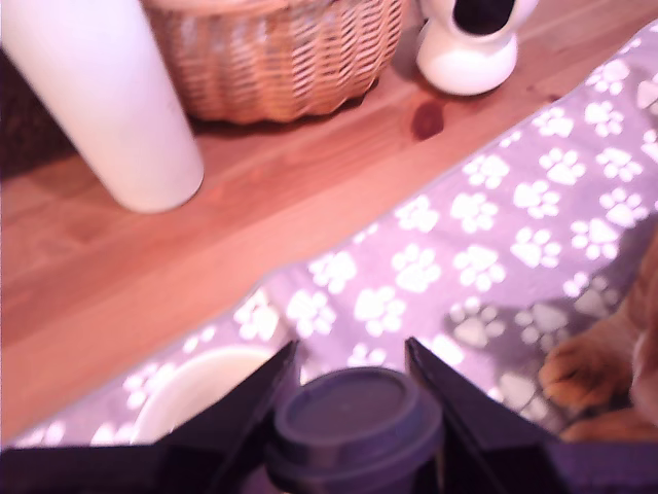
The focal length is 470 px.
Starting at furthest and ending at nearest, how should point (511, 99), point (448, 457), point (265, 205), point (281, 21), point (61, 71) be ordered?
point (511, 99)
point (265, 205)
point (281, 21)
point (61, 71)
point (448, 457)

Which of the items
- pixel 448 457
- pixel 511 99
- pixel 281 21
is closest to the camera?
pixel 448 457

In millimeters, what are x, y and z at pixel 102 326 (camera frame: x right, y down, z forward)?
(-144, 51, 301)

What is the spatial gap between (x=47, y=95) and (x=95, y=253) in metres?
0.118

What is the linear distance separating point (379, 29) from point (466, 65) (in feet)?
0.263

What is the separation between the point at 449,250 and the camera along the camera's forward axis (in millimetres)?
318

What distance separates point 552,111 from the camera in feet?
1.236

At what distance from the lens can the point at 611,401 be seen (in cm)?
25.3

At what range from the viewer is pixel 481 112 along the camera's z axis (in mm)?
382

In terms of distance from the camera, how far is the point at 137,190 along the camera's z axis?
319 millimetres

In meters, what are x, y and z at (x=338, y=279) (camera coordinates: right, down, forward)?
(0.007, 0.021, 0.310)

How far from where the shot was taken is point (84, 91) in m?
0.242

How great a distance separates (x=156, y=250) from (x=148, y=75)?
121 mm

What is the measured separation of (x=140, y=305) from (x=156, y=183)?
3.22 inches

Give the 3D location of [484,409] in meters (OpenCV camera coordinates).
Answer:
(0.030, 0.031, 0.090)

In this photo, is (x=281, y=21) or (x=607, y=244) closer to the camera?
(x=281, y=21)

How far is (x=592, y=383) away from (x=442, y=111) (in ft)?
0.758

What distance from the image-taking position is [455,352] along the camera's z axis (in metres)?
0.285

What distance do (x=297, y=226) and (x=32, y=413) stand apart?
0.197m

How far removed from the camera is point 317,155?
36.4cm

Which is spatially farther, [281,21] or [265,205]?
[265,205]

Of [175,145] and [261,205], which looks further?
[261,205]

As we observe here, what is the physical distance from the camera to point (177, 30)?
28.0 centimetres
